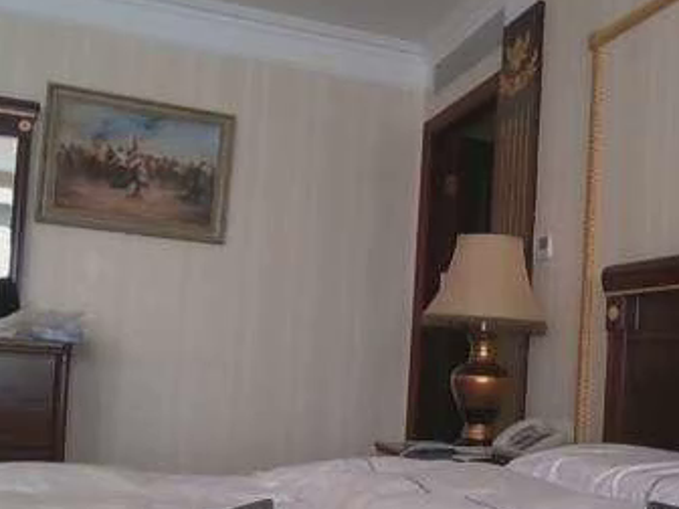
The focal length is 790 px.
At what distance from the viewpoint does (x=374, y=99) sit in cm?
412.4

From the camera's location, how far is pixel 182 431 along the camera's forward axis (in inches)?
144.36

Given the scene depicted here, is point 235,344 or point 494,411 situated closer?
point 494,411

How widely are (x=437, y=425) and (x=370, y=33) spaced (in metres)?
1.999

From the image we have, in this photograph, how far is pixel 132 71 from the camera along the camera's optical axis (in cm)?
380.4

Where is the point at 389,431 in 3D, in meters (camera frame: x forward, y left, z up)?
(3.927, -0.251, -0.894)

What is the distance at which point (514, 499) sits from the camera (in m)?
1.132

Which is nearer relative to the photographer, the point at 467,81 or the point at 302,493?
the point at 302,493

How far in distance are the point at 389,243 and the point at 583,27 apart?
1597 mm

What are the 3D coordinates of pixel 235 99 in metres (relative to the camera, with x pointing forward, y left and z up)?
(3.923, 0.483, 0.726)

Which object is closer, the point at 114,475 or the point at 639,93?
the point at 114,475

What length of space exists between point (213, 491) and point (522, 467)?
781 mm

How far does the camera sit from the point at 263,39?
399.8 centimetres

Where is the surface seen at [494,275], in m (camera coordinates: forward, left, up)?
(2.603, -0.515, -0.072)

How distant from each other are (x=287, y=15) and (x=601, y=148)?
6.455 ft

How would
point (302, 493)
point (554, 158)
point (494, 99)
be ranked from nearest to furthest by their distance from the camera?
point (302, 493) → point (554, 158) → point (494, 99)

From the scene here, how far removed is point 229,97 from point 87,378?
4.782ft

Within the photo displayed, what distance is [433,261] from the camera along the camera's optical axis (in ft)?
13.061

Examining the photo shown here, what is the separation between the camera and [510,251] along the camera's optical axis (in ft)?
8.657

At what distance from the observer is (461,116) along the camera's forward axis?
12.209ft

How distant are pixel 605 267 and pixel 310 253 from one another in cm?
177.4

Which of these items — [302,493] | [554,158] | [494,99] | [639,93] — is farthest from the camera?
[494,99]

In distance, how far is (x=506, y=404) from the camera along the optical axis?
2786 mm
